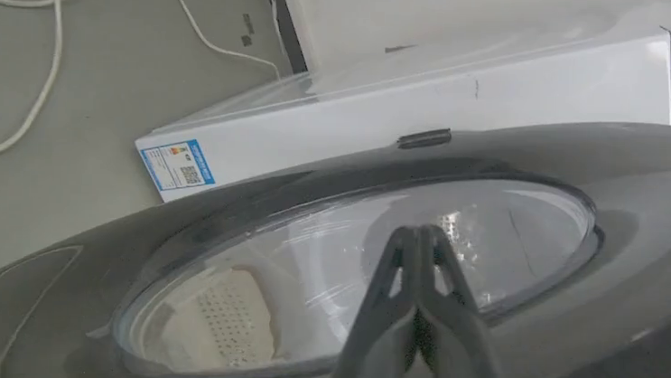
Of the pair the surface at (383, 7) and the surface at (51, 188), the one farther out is the surface at (383, 7).
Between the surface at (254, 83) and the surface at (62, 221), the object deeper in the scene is the surface at (254, 83).
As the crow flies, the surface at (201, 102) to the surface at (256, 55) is 0.202 m.
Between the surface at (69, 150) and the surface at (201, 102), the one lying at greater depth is the surface at (201, 102).
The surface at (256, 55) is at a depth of 0.997 m.
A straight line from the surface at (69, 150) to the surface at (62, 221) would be 0.094 m long.
